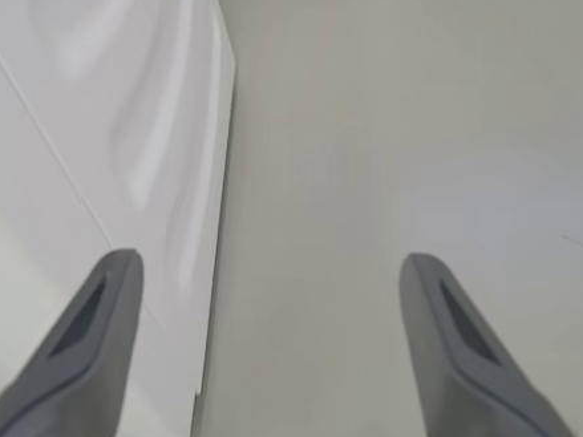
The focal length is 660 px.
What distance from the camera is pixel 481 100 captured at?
0.594 m

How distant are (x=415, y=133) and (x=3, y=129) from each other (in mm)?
415

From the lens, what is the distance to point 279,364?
1.515ft

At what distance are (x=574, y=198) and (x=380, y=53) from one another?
247 mm

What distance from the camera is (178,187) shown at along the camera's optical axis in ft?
1.431

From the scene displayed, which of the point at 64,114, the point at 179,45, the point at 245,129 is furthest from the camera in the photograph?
the point at 245,129

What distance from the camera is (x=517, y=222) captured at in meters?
0.503

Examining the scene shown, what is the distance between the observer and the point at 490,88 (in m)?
0.600

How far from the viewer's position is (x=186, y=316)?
42.4cm

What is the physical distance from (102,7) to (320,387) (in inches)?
10.90

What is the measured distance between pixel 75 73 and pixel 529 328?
32.9 cm

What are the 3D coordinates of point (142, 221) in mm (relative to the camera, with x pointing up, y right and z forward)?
(-2, -83, 360)

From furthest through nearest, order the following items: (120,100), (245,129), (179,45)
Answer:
(245,129), (179,45), (120,100)

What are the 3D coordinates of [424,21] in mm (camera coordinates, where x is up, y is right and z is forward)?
(205, 137, 682)

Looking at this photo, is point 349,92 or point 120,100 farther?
point 349,92

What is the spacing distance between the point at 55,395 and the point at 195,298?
38.1 cm

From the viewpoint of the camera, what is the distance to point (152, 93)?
1.298ft

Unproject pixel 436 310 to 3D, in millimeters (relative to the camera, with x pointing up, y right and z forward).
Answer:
(-13, 20, 93)

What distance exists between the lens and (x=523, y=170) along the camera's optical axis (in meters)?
0.532

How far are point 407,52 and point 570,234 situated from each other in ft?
0.849

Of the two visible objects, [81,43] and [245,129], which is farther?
[245,129]

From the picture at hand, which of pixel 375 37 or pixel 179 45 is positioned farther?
pixel 375 37

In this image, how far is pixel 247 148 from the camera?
0.606 metres
